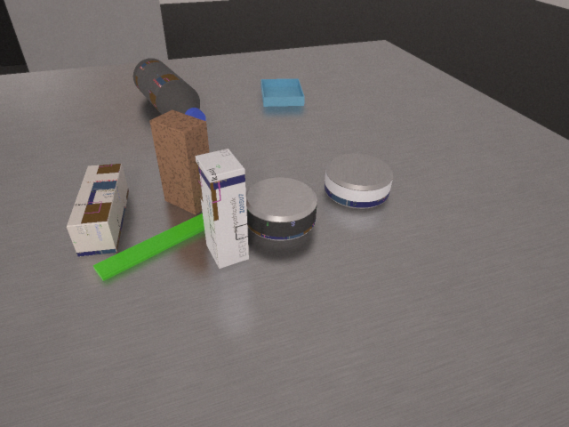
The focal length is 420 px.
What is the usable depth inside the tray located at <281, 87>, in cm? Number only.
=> 1.5
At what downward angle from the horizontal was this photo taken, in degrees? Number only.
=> 38
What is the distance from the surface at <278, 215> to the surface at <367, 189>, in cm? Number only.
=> 12.0
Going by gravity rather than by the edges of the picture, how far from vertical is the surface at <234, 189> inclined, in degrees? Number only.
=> 0
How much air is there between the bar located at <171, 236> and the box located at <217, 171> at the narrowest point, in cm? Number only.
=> 2.4
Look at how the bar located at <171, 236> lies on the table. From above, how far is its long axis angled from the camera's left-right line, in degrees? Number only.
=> 42
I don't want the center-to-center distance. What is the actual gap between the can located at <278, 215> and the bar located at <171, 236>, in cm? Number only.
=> 1.4
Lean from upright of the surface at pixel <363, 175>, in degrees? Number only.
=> 90
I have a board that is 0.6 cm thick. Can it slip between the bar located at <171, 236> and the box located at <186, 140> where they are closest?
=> Yes.
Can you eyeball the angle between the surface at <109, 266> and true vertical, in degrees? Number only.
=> 89
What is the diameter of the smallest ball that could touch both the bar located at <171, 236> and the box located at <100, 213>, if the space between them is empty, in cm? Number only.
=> 0.8
